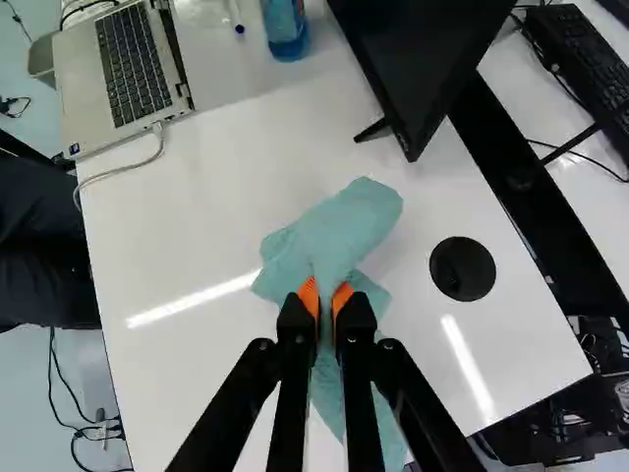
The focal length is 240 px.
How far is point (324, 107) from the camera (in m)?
0.387
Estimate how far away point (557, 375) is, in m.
0.292
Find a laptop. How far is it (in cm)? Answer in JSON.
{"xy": [129, 74], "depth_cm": 39.6}
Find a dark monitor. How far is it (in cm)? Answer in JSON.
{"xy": [418, 50], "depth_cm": 22.6}
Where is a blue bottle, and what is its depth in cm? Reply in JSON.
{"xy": [286, 29], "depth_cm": 36.3}
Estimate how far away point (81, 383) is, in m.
1.038
